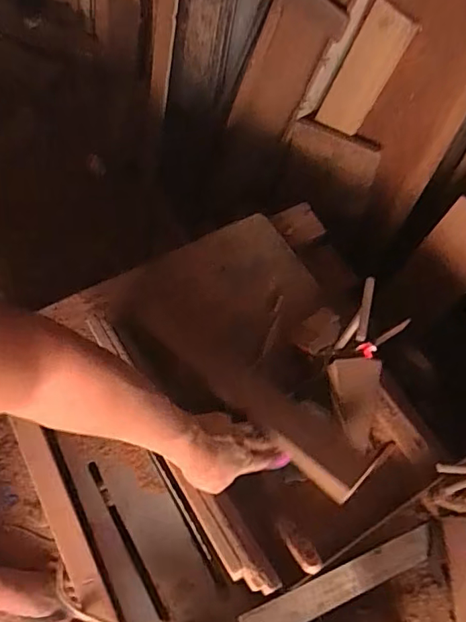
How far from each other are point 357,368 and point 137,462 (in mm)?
355

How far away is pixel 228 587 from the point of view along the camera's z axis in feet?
2.210

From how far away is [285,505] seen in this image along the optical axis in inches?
28.56

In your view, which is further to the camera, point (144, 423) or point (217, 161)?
point (217, 161)

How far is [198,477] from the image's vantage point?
597 millimetres

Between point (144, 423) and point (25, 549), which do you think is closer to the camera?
point (144, 423)

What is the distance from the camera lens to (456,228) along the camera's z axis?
108.4cm

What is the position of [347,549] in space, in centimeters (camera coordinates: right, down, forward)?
(14.6, 31.0, 69.8)

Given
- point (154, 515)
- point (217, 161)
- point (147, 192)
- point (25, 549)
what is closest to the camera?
point (154, 515)

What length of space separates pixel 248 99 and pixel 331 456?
974 millimetres

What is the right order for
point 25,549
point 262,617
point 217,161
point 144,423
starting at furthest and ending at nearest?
point 217,161 → point 25,549 → point 262,617 → point 144,423

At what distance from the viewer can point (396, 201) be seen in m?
1.202

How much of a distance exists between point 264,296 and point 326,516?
0.385 metres

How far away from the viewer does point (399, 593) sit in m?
0.703

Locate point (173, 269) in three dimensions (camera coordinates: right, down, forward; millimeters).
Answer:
(-115, -78, 972)

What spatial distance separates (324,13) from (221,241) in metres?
0.523

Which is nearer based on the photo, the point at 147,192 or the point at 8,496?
the point at 8,496

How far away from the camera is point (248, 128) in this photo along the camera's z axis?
4.656 ft

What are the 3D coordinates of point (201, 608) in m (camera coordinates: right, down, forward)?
(-0.043, 0.377, 0.663)

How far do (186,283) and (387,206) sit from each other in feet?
1.769

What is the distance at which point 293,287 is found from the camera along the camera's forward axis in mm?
945

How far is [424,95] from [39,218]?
1368 millimetres

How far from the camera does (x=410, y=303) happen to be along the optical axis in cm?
115.1
